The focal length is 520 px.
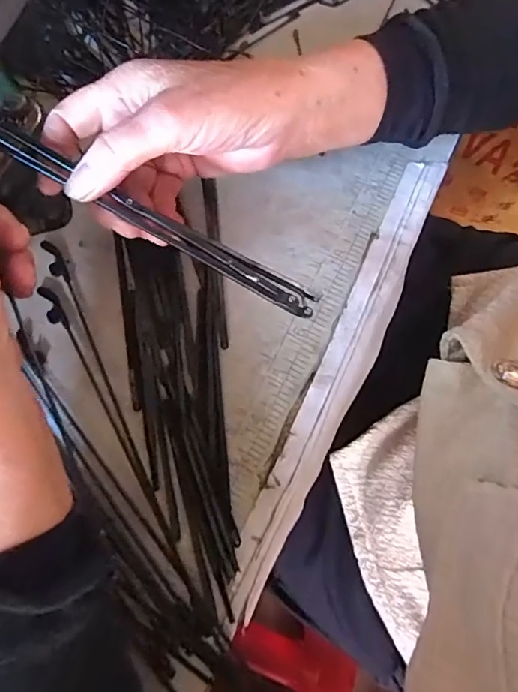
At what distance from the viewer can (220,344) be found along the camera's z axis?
0.278 m

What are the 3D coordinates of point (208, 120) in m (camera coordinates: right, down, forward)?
(-0.022, -0.097, 0.205)

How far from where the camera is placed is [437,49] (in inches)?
9.50

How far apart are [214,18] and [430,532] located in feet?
1.031

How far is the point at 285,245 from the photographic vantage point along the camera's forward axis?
28.9 centimetres

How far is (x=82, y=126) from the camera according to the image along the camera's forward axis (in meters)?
0.229

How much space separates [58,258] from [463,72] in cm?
24.4

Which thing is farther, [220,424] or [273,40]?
[273,40]

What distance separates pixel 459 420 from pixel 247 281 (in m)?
0.124

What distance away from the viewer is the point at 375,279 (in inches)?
11.34

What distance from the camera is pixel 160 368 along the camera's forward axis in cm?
27.3

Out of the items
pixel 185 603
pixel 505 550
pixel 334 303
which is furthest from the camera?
pixel 334 303

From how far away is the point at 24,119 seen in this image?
25.4 centimetres

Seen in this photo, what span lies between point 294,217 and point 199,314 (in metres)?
0.079

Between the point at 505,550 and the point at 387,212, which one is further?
the point at 387,212

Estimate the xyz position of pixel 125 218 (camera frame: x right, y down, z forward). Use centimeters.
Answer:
(-6.1, -5.9, 22.6)

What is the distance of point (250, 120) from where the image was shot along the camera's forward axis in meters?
0.213

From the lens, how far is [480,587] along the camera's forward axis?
0.729 ft

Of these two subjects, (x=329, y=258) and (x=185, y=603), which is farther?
(x=329, y=258)

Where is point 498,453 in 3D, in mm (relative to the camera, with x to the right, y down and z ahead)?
(104, 43, 249)

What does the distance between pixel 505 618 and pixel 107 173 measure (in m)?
0.223

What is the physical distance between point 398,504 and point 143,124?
0.281 meters

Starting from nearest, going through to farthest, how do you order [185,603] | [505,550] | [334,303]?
[505,550], [185,603], [334,303]
